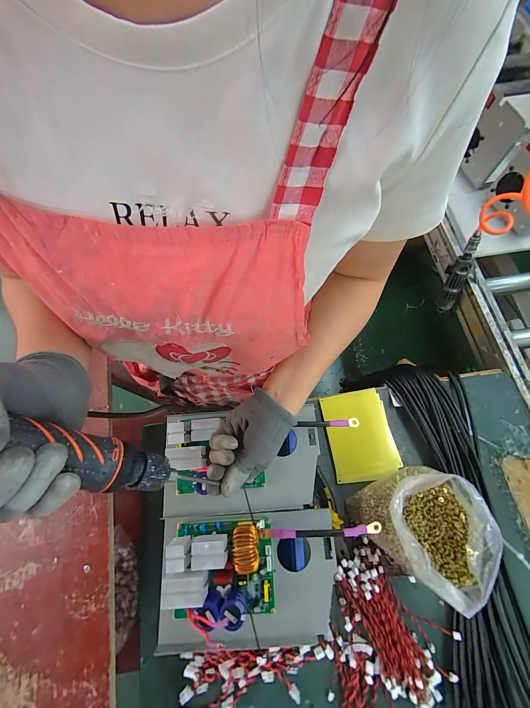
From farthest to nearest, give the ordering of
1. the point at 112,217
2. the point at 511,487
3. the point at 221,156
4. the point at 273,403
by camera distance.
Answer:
the point at 511,487 → the point at 273,403 → the point at 112,217 → the point at 221,156

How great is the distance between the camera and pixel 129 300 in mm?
216

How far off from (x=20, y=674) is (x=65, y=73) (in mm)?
722

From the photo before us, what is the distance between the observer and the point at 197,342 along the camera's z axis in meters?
0.268

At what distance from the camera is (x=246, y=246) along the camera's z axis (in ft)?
0.628

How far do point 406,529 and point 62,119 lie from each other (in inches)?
22.46

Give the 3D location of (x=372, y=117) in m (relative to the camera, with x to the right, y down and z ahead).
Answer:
(0.058, -0.128, 0.148)

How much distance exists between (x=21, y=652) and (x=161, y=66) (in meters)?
0.730

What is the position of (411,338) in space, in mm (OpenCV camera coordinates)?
(720, -74, 1346)

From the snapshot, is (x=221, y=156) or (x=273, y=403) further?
(x=273, y=403)

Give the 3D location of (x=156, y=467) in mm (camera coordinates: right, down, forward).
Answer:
(-95, 100, 241)

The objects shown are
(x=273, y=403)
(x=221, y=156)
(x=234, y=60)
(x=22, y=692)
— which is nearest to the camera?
(x=234, y=60)

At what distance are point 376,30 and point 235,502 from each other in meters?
0.520

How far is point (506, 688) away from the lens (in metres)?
0.426

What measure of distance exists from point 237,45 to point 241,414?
0.994 feet

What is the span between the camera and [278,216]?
0.586 feet

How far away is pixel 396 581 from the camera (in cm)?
48.6

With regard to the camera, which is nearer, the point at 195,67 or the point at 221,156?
the point at 195,67

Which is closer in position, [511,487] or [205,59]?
[205,59]

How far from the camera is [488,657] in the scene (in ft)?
1.439

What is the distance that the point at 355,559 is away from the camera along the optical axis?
0.483 metres

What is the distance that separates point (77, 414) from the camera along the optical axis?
0.222 m

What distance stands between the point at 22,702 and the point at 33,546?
0.641 feet
